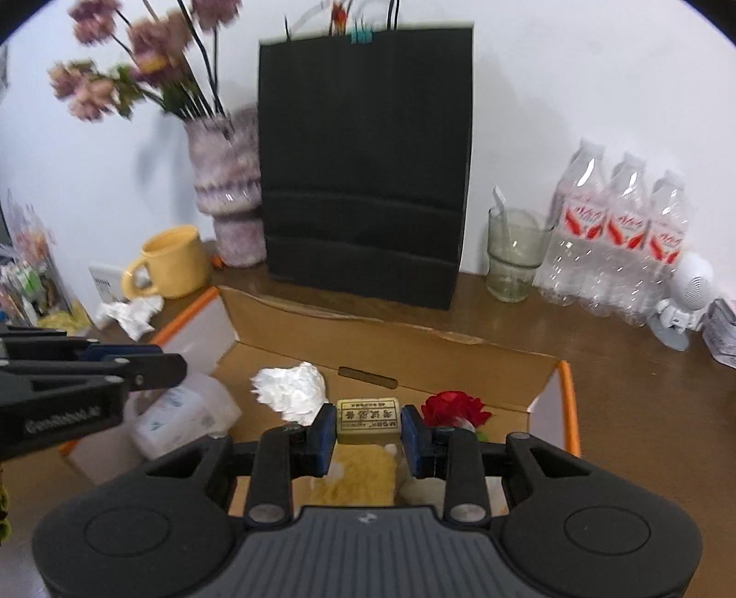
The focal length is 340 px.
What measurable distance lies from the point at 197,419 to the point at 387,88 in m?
0.350

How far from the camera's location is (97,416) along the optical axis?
88 mm

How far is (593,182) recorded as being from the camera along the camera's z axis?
1.049 feet

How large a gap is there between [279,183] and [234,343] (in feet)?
0.668

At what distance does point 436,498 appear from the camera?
0.176 metres

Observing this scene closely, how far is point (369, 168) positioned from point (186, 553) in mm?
373

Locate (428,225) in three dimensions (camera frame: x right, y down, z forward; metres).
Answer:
(0.065, -0.115, 0.359)

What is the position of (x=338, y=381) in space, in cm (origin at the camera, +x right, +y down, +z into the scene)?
(-2.8, 4.8, 32.0)

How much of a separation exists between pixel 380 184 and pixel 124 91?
0.394 meters

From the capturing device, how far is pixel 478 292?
447 mm

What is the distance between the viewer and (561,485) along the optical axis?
5.9 centimetres

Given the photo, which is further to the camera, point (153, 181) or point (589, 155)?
point (153, 181)

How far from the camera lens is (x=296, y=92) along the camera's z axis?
0.314m

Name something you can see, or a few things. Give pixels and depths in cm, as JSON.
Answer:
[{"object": "small printed eraser", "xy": [366, 421], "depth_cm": 14.4}, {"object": "cardboard box", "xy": [460, 364], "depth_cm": 27.6}]

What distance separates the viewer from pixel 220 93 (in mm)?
436

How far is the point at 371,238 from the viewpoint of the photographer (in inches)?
15.53

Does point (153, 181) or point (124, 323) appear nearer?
point (124, 323)

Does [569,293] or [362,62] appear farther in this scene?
[569,293]
